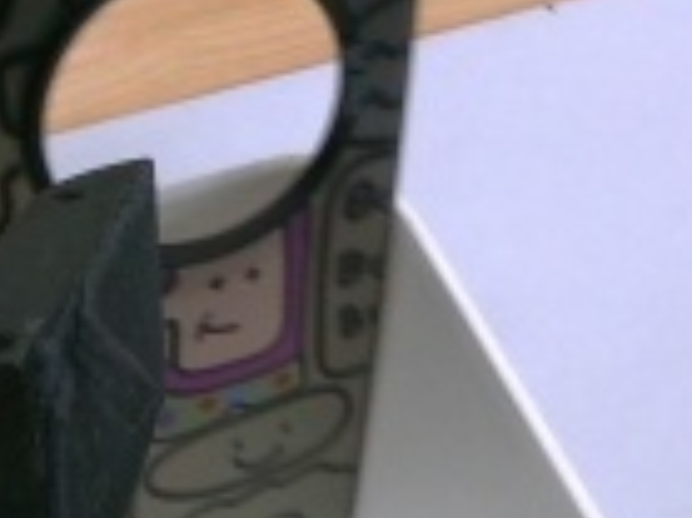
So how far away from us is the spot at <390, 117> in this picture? About 7.4 in.
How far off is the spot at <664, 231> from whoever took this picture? About 14.1 in.
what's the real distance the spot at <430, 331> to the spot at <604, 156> About 7.1 in.
